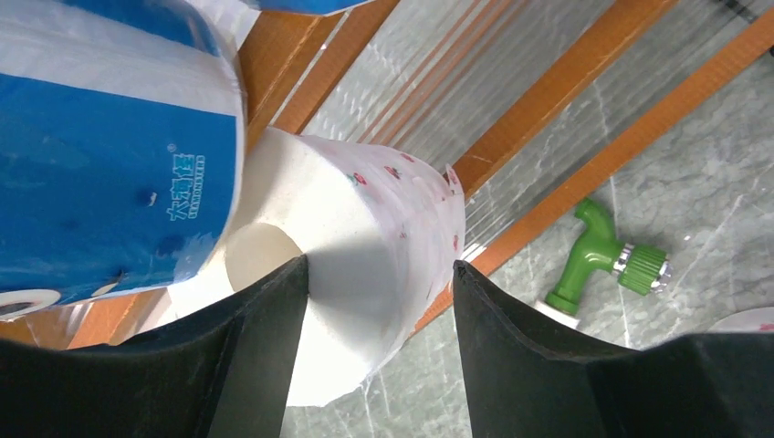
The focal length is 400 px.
Question: Looking at the image, how far left or right of the fingertips is the white paper towel roll seen at column 350, row 204?
Answer: left: 0.9 cm

Question: If I'm looking through this camera, how far away is the white paper towel roll seen at column 350, row 204?
Answer: 13.5 cm

